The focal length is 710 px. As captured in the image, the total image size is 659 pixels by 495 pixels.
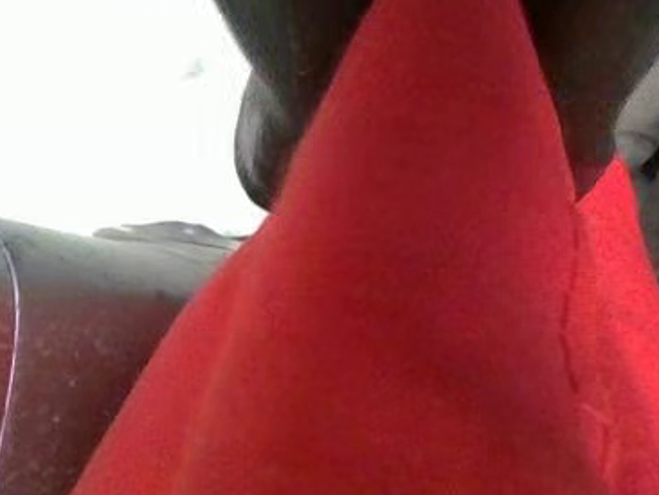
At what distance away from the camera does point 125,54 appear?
655 millimetres

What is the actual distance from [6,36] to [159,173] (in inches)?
7.48

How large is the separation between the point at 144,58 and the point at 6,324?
560 mm

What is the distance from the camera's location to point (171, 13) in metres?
0.657

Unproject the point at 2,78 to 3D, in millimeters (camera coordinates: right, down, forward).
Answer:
(-298, -155, 652)

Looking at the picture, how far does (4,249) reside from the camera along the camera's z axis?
0.486 ft

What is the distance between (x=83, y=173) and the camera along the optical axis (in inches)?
25.63

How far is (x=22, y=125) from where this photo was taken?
2.135 feet

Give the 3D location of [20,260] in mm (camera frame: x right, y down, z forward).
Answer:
(-64, 2, 151)

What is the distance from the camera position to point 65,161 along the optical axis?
2.135 ft

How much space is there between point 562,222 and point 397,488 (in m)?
0.024

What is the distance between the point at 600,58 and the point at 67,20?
2.227ft

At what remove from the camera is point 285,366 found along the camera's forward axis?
5.7 centimetres

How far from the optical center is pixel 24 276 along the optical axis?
149 millimetres

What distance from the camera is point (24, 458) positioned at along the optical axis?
0.472ft

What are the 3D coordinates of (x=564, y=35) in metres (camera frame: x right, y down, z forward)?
(0.021, -0.019, 0.060)

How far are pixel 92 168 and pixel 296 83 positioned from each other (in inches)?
24.52
